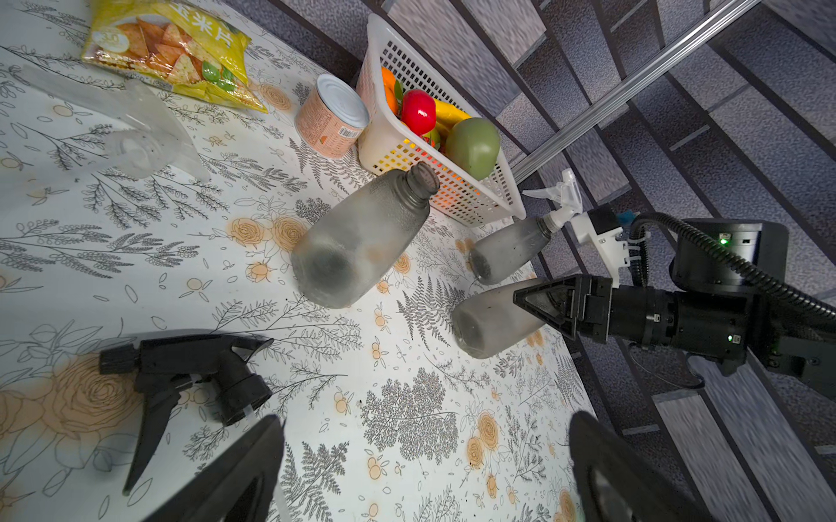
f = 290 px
Question: To drag the black spray nozzle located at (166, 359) away from the bottle located at (358, 240), should I pull it rightward in the picture?
Answer: no

Question: Cropping away the lower part of the picture bit by bit, which of the bottle located at (358, 240) or the black spray nozzle is the last to remain?
Answer: the bottle

Question: A person facing the same way as the camera: which side of the black spray nozzle is the bottle located at (358, 240) on for them, left or right?
Answer: right

